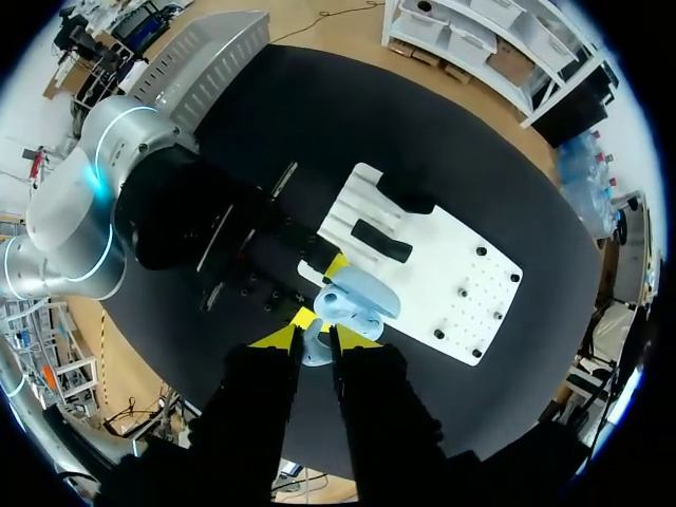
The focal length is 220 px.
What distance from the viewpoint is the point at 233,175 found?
0.283 metres

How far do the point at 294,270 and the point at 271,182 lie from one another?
118mm

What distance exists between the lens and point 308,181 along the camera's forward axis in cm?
27.3

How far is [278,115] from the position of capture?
0.281m

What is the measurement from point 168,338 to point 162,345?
0.100ft

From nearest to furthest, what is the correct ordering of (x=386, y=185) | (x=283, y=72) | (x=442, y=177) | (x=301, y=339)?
(x=301, y=339), (x=386, y=185), (x=442, y=177), (x=283, y=72)

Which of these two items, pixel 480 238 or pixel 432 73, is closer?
pixel 480 238

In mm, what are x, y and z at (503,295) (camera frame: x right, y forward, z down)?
(254, 237, 69)

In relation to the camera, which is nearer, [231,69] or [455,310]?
[455,310]

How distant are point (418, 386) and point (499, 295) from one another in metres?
0.171

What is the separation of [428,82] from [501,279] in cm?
137.9

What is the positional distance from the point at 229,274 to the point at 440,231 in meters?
0.237

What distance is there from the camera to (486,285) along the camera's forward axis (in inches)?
9.48

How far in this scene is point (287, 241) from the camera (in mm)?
149

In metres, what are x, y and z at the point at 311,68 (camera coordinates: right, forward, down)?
(-0.022, 0.281, -0.294)

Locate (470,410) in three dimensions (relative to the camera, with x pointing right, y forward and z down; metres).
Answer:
(0.245, 0.236, 0.275)

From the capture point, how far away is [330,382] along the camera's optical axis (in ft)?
0.865

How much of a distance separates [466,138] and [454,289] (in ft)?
0.723

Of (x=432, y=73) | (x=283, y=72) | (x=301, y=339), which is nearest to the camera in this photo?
(x=301, y=339)

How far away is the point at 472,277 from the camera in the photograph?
0.799ft

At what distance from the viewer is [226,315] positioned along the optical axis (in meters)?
0.276

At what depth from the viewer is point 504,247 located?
24.4 cm

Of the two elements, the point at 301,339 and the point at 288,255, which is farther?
the point at 288,255
